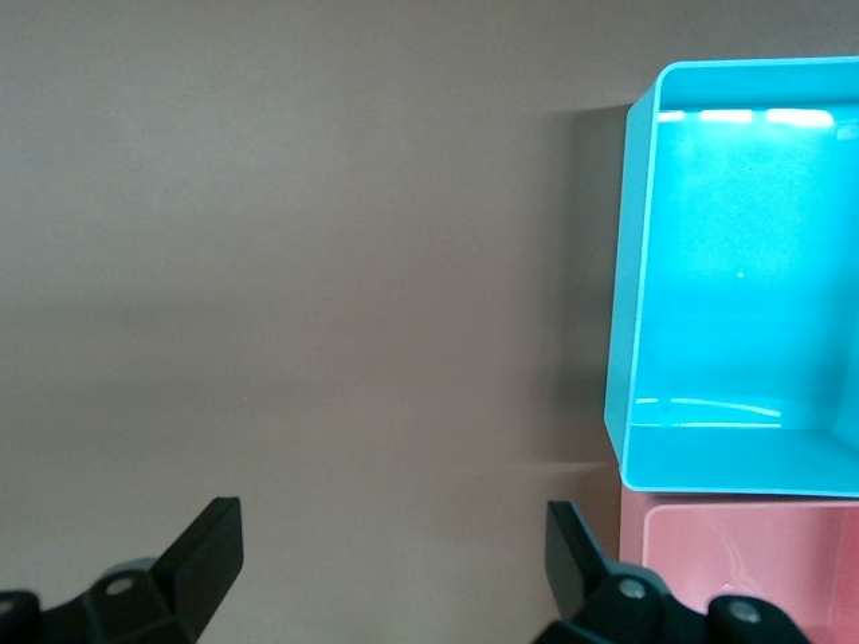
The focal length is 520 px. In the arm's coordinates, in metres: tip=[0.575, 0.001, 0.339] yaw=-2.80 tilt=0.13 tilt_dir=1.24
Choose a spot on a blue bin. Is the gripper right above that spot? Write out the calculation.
Blue bin: pixel (732, 395)
Going straight down, the gripper lands at: (447, 310)
Gap right in the picture ≈ 0.273 m
Gap up in the picture ≈ -0.082 m
Picture right, in the arm's axes = (cos(yaw), sin(yaw)) = (cos(-2.80), sin(-2.80)) = (-0.942, -0.335)
Picture up, in the arm's axes = (-sin(yaw), cos(yaw)) = (0.335, -0.942)
Move = gap right · picture right + gap up · picture up = 0.273 · (-0.942, -0.335) + (-0.082) · (0.335, -0.942) = (-0.285, -0.014) m
Target = tip + move = (0.575, 0.001) + (-0.285, -0.014) = (0.290, -0.013) m
Length of the move = √((-0.285)² + (-0.014)²) = 0.285 m
Lined up (within 0.02 m)? 0.285 ≥ 0.02, so no
